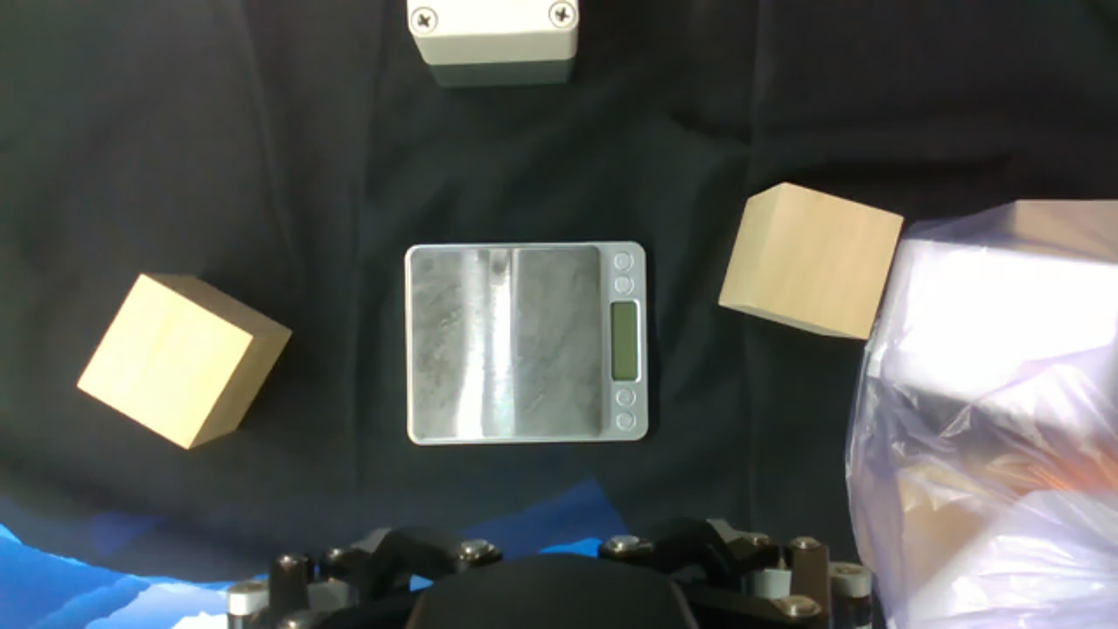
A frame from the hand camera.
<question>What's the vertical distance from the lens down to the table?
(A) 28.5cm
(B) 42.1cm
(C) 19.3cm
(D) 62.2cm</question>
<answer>B</answer>
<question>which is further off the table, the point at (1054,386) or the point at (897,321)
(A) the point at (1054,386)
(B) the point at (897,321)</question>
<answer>A</answer>
